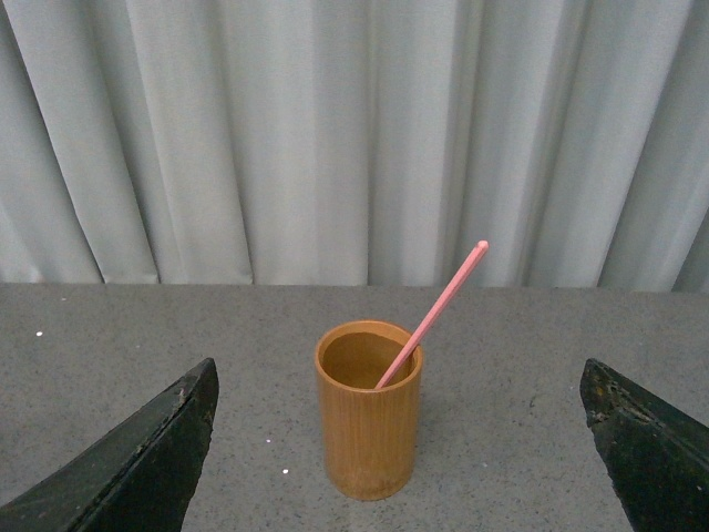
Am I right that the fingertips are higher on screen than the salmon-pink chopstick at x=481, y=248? No.
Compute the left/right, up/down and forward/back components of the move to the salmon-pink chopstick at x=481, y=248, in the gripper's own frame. 7.8 cm right, 6.8 cm down and 19.3 cm forward.
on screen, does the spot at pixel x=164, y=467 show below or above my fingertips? Below.
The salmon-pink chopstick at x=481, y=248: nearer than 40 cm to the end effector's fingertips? Yes.
